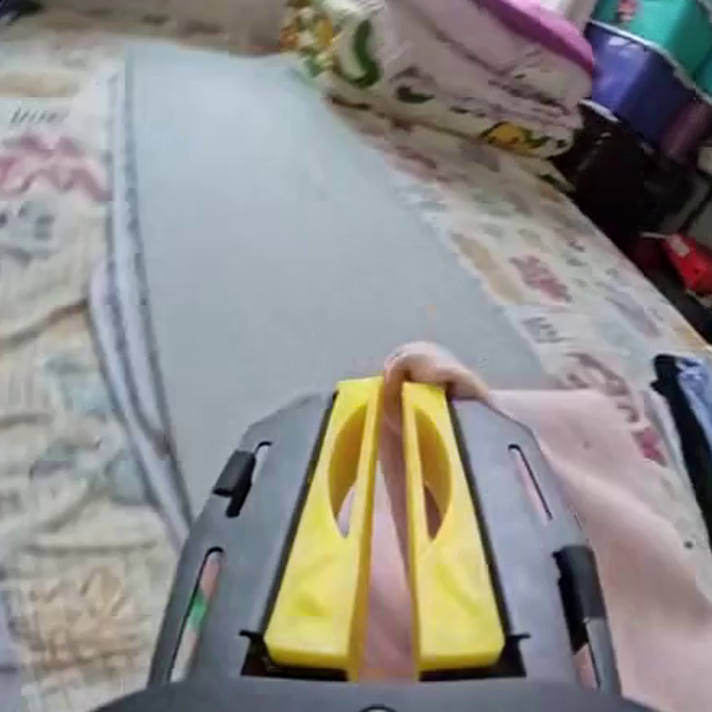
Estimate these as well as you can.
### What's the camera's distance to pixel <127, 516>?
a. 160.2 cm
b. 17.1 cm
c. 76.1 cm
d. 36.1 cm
d

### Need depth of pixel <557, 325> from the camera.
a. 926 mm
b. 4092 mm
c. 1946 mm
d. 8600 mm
a

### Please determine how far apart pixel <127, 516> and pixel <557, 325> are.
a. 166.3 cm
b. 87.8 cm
b

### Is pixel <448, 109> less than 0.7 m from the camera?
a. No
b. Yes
a

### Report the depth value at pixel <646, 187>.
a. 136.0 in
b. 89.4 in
b

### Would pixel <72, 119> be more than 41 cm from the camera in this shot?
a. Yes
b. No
a

